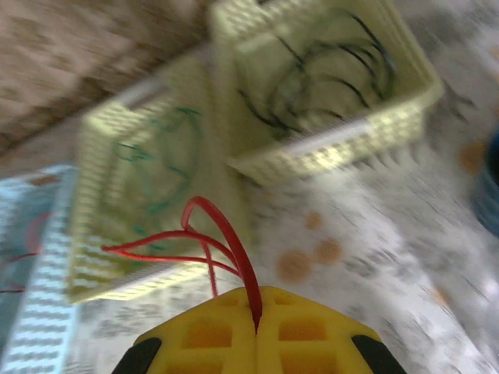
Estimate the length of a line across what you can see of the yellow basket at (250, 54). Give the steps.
Real span ≈ 23.2 cm
Edge pixels: (216, 94), (440, 80)
Span in pixels = √((440 − 216)² + (94 − 80)²) = 224 px
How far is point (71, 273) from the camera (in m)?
0.34
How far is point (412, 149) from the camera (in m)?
0.33
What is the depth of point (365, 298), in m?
0.29
